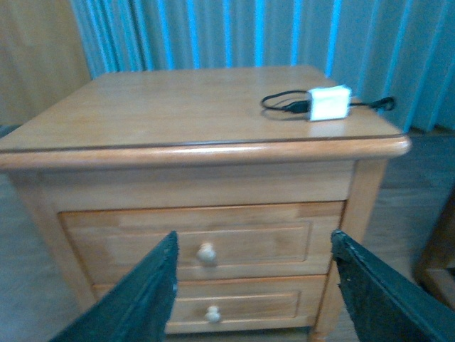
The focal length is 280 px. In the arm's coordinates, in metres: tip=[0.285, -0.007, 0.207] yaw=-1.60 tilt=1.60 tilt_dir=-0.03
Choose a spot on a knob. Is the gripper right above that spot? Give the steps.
Knob: pixel (206, 253)
Going straight down, the gripper lands at: (252, 340)
Gap right in the image ≈ -0.050 m
Gap up in the image ≈ 0.215 m
Image right, in the arm's axes = (cos(yaw), sin(yaw)) = (cos(-1.60), sin(-1.60)) = (-0.029, -1.000)
Image up, in the arm's axes = (-sin(yaw), cos(yaw)) = (1.000, -0.029)
Move = gap right × image right + gap up × image up = -0.050 × (-0.029, -1.000) + 0.215 × (1.000, -0.029) = (0.216, 0.044) m
Target = tip + move = (0.285, -0.007) + (0.216, 0.044) = (0.501, 0.037) m
Distance to move = √(0.216² + 0.044²) = 0.220 m
Lined up (within 0.02 m)? 0.220 ≥ 0.02, so no
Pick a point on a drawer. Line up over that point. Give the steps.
Drawer: pixel (274, 240)
Going straight down, the gripper lands at: (252, 340)
Gap right in the image ≈ 0.044 m
Gap up in the image ≈ 0.228 m
Image right, in the arm's axes = (cos(yaw), sin(yaw)) = (cos(-1.60), sin(-1.60)) = (-0.029, -1.000)
Image up, in the arm's axes = (-sin(yaw), cos(yaw)) = (1.000, -0.029)
Move = gap right × image right + gap up × image up = 0.044 × (-0.029, -1.000) + 0.228 × (1.000, -0.029) = (0.227, -0.051) m
Target = tip + move = (0.285, -0.007) + (0.227, -0.051) = (0.512, -0.058) m
Distance to move = √(0.227² + (-0.051)²) = 0.233 m
Lined up before moving (within 0.02 m)? 0.233 ≥ 0.02, so no
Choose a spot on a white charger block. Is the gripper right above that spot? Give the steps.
White charger block: pixel (329, 101)
Going straight down, the gripper lands at: (252, 340)
Gap right in the image ≈ 0.110 m
Gap up in the image ≈ 0.260 m
Image right, in the arm's axes = (cos(yaw), sin(yaw)) = (cos(-1.60), sin(-1.60)) = (-0.029, -1.000)
Image up, in the arm's axes = (-sin(yaw), cos(yaw)) = (1.000, -0.029)
Move = gap right × image right + gap up × image up = 0.110 × (-0.029, -1.000) + 0.260 × (1.000, -0.029) = (0.257, -0.118) m
Target = tip + move = (0.285, -0.007) + (0.257, -0.118) = (0.542, -0.125) m
Distance to move = √(0.257² + (-0.118)²) = 0.283 m
Lined up (within 0.02 m)? 0.283 ≥ 0.02, so no
